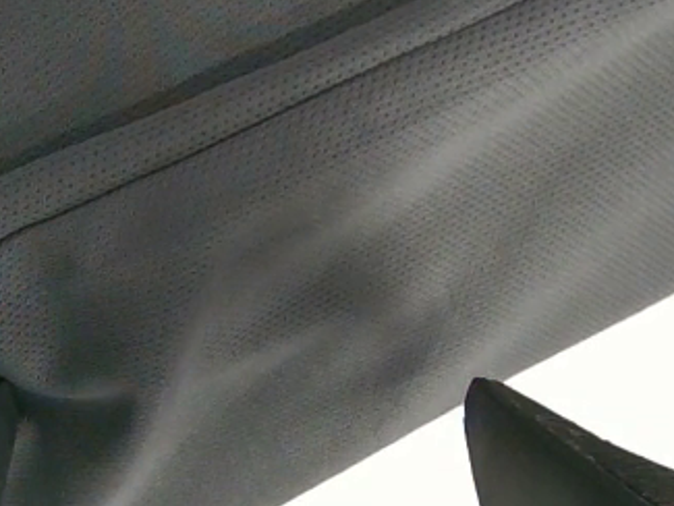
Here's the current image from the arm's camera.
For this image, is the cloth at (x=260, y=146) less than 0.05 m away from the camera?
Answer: no
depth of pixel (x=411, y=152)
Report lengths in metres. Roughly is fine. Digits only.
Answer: 0.14
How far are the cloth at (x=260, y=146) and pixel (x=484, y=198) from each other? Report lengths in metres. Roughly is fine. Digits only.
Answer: 0.05
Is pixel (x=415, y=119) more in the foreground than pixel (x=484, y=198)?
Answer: yes
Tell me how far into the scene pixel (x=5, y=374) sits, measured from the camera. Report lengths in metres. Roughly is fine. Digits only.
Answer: 0.13
